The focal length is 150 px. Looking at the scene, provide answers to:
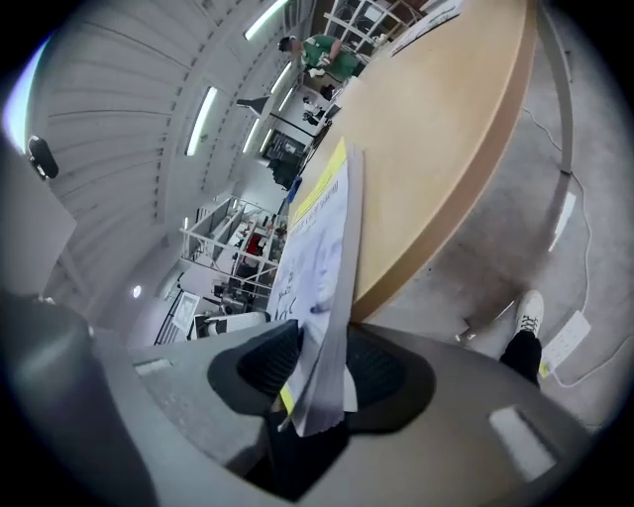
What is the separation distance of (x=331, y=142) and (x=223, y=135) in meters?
4.588

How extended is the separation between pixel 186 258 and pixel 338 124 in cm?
287.1

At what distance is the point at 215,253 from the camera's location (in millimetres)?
2298

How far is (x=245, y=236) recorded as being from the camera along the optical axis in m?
2.607

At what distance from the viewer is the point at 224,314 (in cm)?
23.7

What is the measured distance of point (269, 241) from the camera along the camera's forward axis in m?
2.771

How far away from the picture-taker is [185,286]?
5854mm

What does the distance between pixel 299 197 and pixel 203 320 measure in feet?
1.402

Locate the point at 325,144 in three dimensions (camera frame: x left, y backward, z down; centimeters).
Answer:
(-2.0, -46.9, -37.4)

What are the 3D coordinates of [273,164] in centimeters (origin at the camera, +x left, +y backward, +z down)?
(75.6, -222.6, -139.5)

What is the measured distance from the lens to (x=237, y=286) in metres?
4.723

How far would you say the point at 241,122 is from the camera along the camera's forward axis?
3.443 meters

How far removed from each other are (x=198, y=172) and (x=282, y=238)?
9.055 feet

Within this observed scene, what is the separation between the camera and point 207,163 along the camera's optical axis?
308.0 cm

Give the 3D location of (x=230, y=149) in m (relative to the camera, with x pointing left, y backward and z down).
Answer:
(2.859, -3.850, -3.213)

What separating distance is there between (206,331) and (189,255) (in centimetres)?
279.1

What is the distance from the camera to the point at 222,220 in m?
3.331
